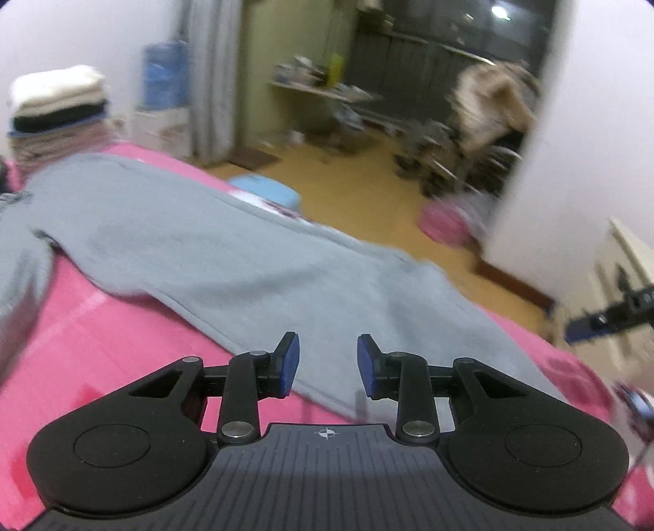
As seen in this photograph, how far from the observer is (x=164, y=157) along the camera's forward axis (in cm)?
49.1

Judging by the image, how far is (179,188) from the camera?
1.301 feet

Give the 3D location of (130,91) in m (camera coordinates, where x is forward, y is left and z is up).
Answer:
(1.168, 1.052, 0.958)

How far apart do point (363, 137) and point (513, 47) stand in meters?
1.625

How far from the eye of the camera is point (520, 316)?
1.089 metres

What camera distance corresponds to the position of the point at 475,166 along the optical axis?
141.0cm

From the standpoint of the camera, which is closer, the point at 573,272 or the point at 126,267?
the point at 126,267

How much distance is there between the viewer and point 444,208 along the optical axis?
4.399 ft

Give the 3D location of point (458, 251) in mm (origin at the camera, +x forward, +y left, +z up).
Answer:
(1352, -598, 100)

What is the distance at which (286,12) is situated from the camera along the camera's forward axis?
1342mm

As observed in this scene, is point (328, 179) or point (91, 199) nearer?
point (91, 199)

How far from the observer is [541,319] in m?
1.102

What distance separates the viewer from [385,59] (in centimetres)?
219.7

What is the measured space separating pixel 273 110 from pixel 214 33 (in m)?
0.736

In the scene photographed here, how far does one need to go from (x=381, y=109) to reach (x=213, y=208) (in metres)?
2.625

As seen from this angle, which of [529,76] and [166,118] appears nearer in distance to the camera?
[529,76]

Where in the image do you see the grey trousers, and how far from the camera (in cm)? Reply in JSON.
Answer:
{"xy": [245, 261], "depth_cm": 30.6}

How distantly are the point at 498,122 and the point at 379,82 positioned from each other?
1635 mm
